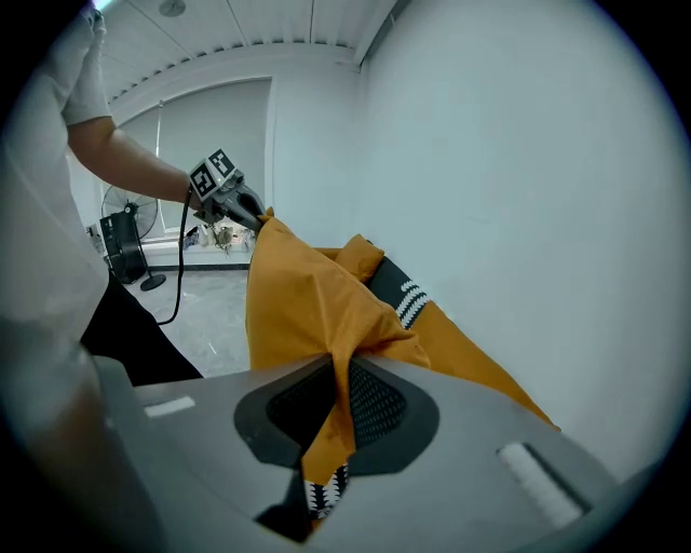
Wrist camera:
I'd like to know the distance between the spot at (398,130) and the spot at (344,354). Use cm. Leave out the unit. 130.3
The spot at (481,218) or the spot at (344,354), which one's closer? spot at (344,354)
Find which of the spot at (469,337) and the spot at (229,244) lies farther from the camera. spot at (229,244)
Looking at this photo, would you say the spot at (267,171) is nearer to the camera than the spot at (451,254)? (Y/N) N.
Range to the spot at (398,130)? Use cm. Leave out the unit. 84.1
